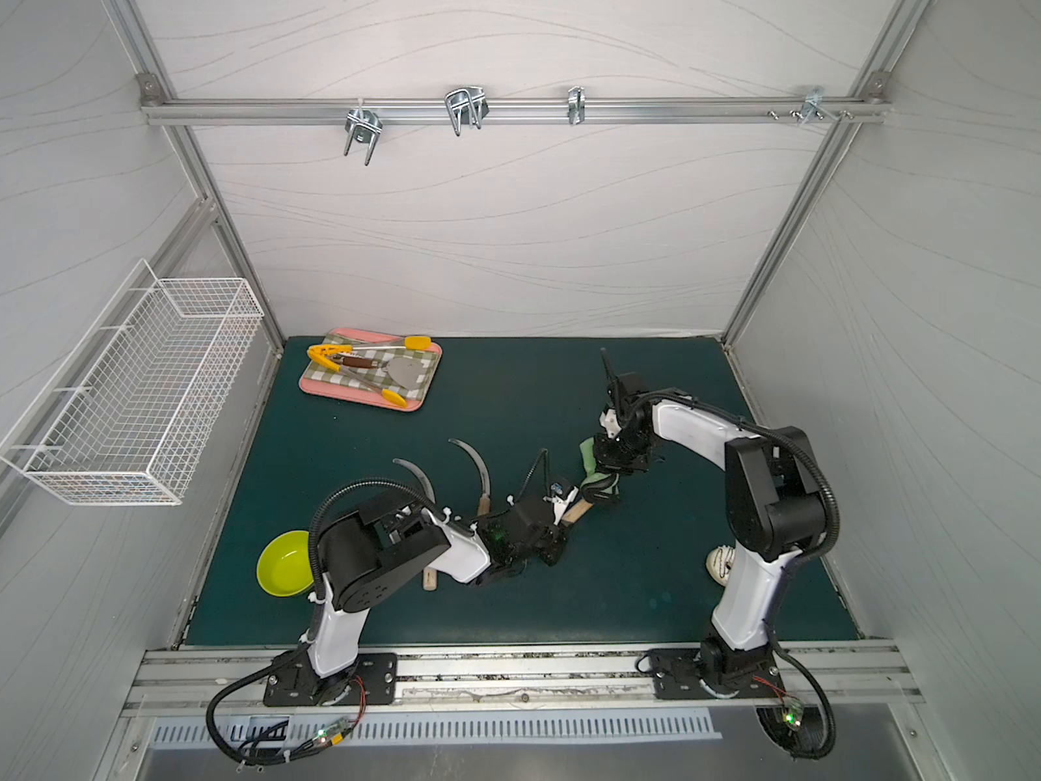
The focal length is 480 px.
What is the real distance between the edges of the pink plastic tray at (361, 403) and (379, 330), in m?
0.223
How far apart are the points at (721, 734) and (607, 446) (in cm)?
46.2
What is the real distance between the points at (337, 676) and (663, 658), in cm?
50.2
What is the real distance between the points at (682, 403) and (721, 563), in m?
0.358
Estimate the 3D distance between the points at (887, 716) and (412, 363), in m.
1.072
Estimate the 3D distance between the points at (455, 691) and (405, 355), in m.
0.731
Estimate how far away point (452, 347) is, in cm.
121.2
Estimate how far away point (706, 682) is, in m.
0.727
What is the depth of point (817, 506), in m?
0.527
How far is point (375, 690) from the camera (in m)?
0.733
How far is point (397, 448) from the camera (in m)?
1.030
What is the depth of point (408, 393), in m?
1.112
